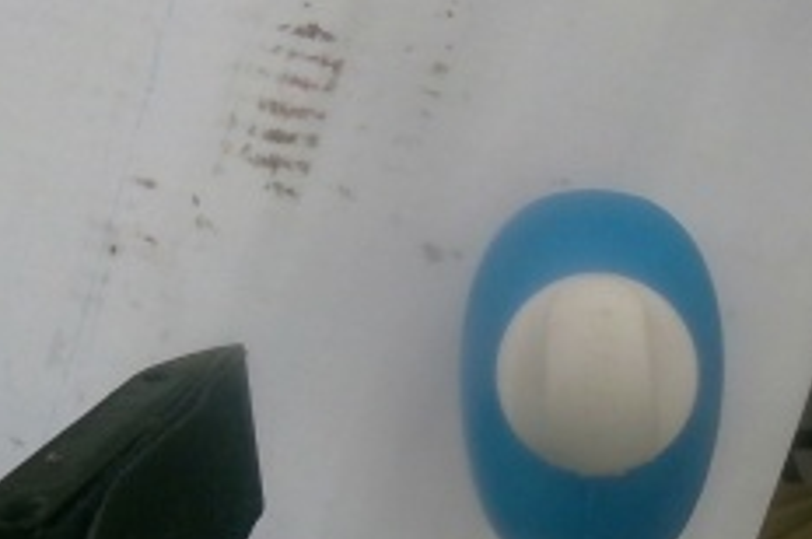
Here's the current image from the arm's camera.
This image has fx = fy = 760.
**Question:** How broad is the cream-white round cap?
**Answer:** 3.2 cm.

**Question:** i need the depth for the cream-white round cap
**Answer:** 11.7 cm.

